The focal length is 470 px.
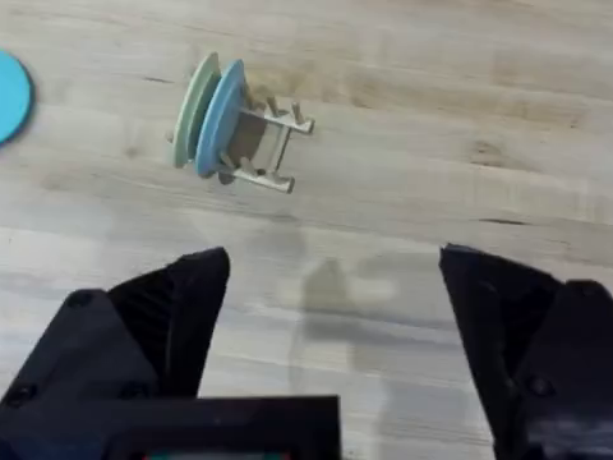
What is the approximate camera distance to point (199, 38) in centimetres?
52.2

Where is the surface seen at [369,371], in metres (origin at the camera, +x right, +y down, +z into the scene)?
(0.065, 0.146, 0.480)

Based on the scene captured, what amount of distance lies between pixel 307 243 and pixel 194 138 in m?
0.16

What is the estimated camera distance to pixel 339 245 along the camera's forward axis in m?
0.49

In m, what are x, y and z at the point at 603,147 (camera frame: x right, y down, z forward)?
(0.322, -0.090, 0.489)

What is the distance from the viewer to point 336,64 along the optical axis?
512 mm

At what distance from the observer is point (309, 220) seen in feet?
1.63

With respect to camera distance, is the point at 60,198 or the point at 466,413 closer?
the point at 466,413

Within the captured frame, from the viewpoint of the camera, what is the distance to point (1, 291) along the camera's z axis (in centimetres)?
50.6

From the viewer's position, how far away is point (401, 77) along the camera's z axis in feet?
1.66

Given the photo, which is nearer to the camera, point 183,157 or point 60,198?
point 183,157

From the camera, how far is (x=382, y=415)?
1.561 ft

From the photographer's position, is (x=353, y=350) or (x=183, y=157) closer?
(x=183, y=157)

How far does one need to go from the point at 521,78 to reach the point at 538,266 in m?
0.21

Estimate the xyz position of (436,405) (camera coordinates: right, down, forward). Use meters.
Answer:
(0.133, 0.180, 0.474)

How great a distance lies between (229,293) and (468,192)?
0.28 metres

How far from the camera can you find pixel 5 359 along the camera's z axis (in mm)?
499

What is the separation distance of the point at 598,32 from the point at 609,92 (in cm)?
7.0

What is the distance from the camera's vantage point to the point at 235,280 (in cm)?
49.5

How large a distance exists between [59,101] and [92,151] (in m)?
0.07

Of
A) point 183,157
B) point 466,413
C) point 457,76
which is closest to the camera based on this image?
point 183,157

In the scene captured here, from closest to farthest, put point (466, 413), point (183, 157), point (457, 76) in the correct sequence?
point (183, 157)
point (466, 413)
point (457, 76)

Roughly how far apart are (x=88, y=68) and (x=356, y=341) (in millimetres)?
416
